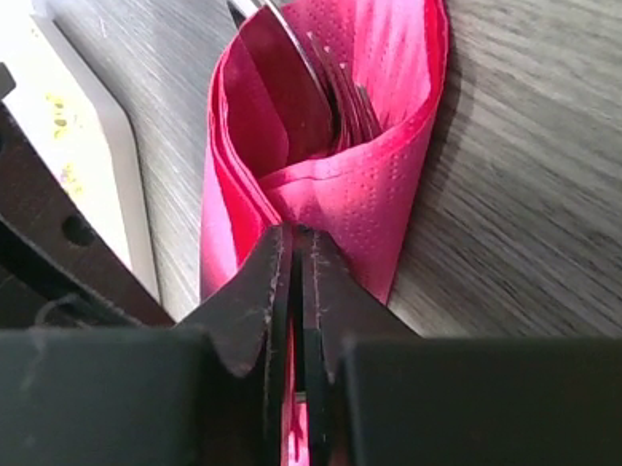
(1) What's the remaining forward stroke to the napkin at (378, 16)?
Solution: 14 mm
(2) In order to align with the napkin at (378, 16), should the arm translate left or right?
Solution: right
